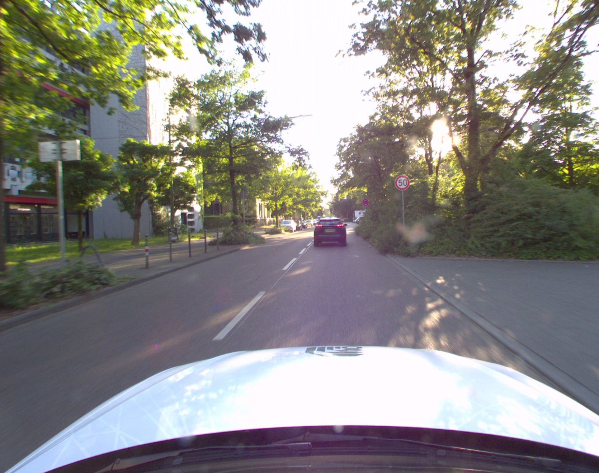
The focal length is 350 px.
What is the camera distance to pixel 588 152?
69.2 ft

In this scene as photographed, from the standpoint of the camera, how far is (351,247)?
17.4 metres

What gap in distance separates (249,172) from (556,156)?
20.6 m

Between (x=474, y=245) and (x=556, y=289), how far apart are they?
16.8 ft

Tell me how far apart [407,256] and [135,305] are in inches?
350

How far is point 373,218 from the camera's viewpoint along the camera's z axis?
1101 inches

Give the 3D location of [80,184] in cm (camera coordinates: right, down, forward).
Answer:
(-1037, -253, 1753)

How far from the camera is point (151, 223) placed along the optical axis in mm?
30170

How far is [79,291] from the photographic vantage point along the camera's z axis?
7659 millimetres

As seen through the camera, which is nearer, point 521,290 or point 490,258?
point 521,290

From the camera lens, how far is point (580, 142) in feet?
73.1

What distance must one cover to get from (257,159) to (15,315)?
1701 cm

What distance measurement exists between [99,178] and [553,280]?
64.7 feet

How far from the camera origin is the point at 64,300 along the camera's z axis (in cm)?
717

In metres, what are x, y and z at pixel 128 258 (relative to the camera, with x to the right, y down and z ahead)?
(-6.88, 0.84, 14.99)

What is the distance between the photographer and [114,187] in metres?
19.4

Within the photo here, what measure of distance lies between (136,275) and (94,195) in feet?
33.9

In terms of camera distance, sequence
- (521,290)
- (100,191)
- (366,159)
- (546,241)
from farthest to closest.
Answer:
(366,159)
(100,191)
(546,241)
(521,290)

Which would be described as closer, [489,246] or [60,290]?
[60,290]

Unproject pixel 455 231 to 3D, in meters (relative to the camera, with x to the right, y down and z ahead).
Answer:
(5.77, -0.18, 12.36)

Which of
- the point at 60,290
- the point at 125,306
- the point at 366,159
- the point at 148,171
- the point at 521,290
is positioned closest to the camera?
the point at 521,290

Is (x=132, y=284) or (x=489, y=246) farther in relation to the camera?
(x=489, y=246)

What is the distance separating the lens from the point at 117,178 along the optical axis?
18.8 m
